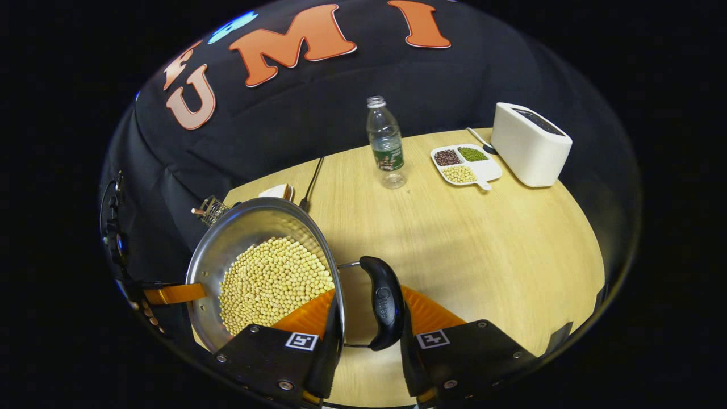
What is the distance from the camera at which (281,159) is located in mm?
583

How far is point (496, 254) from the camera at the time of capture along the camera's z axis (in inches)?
9.16

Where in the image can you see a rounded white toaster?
[531, 145]

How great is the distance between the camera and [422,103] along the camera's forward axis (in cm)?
42.4

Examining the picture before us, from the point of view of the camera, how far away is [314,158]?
596 millimetres

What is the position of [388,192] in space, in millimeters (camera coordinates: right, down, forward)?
(51, -40, 398)

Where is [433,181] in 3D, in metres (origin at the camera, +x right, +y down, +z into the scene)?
(0.151, -0.069, 0.377)

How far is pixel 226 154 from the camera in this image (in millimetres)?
511

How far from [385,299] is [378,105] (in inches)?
10.75

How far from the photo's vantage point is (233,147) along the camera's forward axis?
0.497 meters

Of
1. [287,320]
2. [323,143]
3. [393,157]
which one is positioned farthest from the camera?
[323,143]

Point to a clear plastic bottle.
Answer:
[386,145]

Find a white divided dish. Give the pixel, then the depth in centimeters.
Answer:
(466, 165), 36.5 centimeters

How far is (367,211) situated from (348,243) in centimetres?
8.8

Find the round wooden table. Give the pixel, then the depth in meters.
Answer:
(483, 244), 0.253 meters

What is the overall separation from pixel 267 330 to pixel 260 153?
2.130 ft

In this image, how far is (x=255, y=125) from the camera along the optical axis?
448 mm

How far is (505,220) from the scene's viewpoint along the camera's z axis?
261 millimetres

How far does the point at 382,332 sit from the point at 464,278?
0.197 meters

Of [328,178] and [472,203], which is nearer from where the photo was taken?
[472,203]
